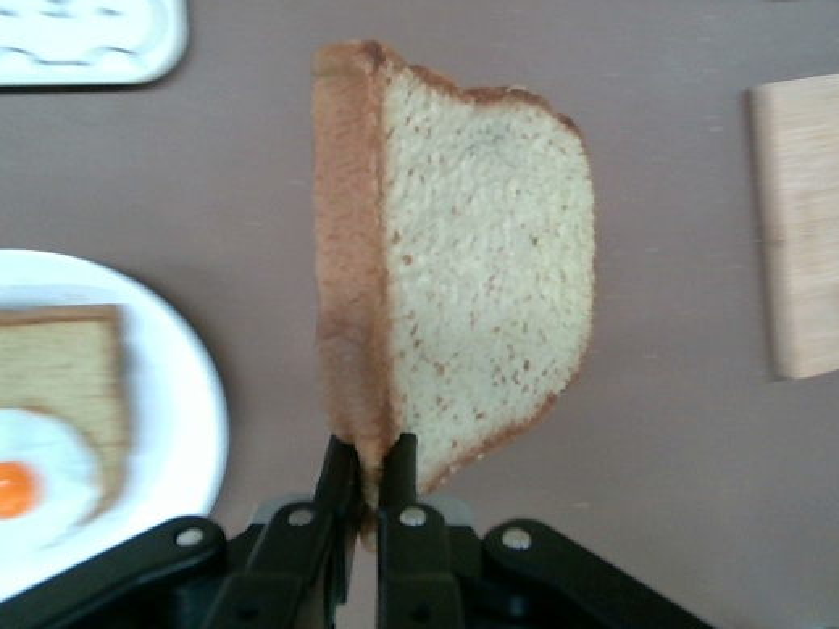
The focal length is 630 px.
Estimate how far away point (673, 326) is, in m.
0.487
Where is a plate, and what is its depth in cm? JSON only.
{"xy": [178, 410], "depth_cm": 38.5}
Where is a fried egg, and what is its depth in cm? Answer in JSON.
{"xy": [10, 474], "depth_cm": 35.4}
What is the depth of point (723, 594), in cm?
51.4
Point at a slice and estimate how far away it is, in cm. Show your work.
Pixel: (457, 237)
Opposite edges: (452, 82), (459, 464)
Size in the image = sqrt((459 - 452)^2 + (464 - 82)^2) = 382 px
Actual size ≈ 10.3 cm
Distance = focal length * actual size / size in the image = 630 * 10.3 / 382 = 17.0 cm
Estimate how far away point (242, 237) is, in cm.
40.9
